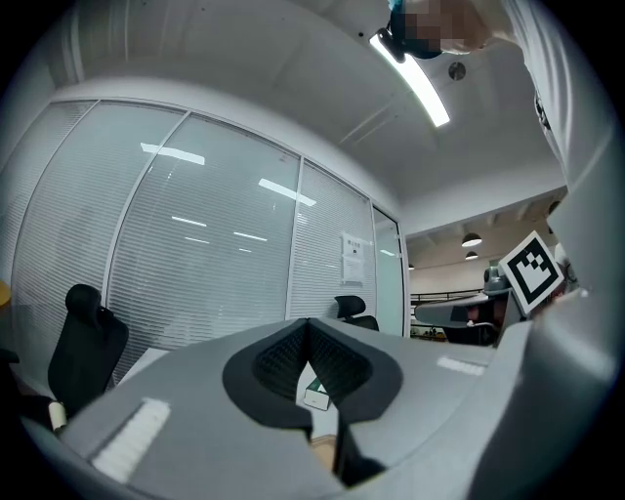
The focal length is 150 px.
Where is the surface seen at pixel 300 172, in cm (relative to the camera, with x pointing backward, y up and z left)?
(-125.1, 68.4, 7.7)

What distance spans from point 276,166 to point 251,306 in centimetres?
107.4

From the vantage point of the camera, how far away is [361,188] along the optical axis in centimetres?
182.8

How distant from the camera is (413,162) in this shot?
2.281m

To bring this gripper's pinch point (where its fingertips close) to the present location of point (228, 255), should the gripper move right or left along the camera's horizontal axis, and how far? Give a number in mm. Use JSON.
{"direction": "left", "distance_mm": 477}

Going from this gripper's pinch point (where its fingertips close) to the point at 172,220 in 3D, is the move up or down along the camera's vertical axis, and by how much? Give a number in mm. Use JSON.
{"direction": "up", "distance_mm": 206}

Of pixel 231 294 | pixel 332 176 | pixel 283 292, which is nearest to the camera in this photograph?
pixel 231 294

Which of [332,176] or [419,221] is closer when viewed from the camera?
[332,176]

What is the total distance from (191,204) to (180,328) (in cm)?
69.1

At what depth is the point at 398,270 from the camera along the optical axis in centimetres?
211.1

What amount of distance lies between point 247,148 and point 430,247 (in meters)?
6.270

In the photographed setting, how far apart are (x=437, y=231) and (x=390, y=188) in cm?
115.9

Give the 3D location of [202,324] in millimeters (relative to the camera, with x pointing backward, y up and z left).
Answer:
(-634, -413, 567)

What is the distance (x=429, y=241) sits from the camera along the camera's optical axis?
4586 millimetres

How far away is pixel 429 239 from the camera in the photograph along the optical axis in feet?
14.816

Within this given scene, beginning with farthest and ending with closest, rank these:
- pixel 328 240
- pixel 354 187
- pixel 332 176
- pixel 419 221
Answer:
pixel 419 221 → pixel 354 187 → pixel 332 176 → pixel 328 240

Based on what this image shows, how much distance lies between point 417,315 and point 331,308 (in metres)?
1.068

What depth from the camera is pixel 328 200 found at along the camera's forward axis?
4.602ft

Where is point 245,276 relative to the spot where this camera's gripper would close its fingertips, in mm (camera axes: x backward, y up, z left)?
(-719, -121, 383)

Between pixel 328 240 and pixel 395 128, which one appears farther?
pixel 395 128

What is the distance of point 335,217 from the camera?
1.407 m

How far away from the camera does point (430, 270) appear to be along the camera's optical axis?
190.20 inches

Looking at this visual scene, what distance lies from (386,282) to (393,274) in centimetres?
28.1

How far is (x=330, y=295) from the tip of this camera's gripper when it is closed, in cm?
112.9

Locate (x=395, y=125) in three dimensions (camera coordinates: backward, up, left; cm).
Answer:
(-171.2, 191.8, -136.6)

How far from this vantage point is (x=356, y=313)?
3.750 feet

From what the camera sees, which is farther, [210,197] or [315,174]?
[315,174]
